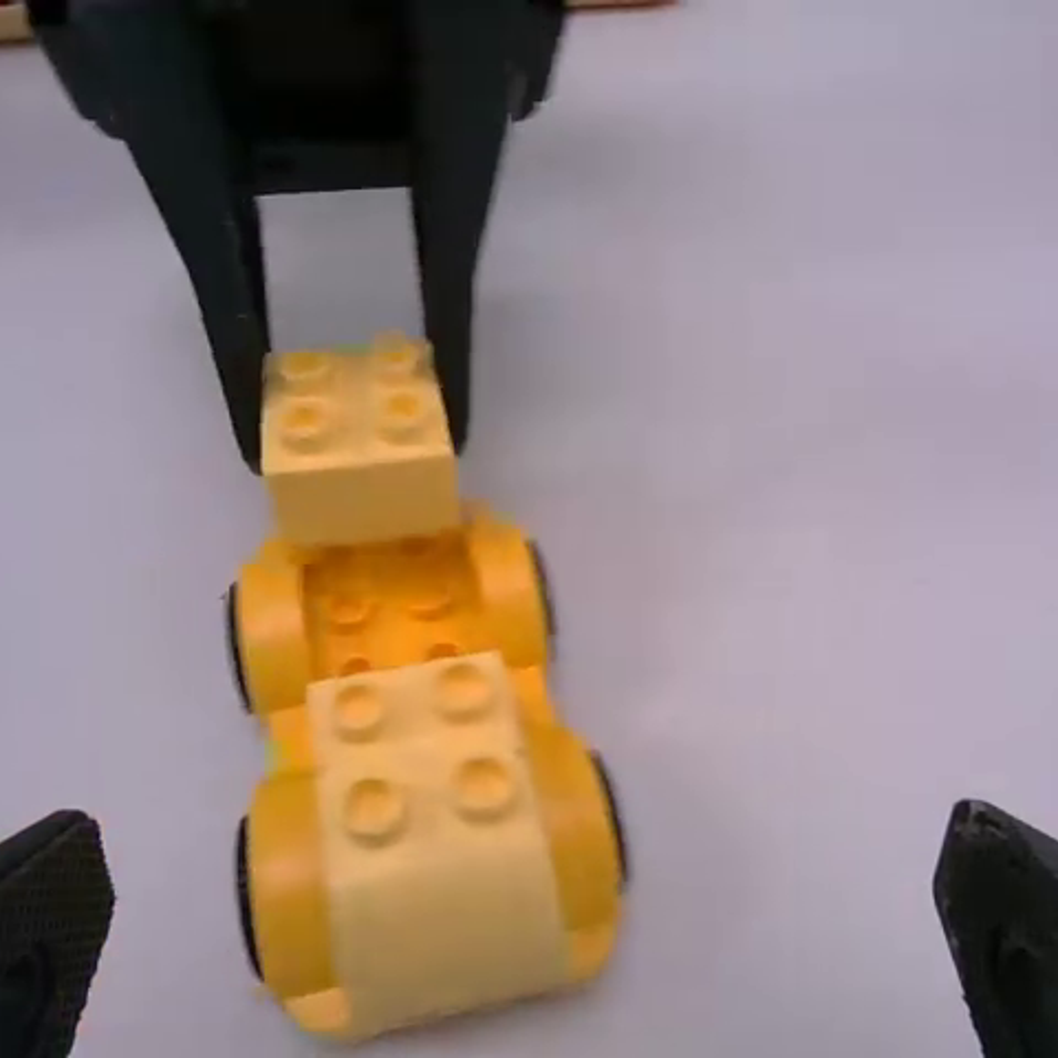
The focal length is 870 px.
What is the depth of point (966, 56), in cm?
38.9
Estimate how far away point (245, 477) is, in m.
0.217
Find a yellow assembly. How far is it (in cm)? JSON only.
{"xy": [430, 843], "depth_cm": 12.3}
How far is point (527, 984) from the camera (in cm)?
12.1
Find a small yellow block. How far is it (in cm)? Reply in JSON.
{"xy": [358, 446], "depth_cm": 14.6}
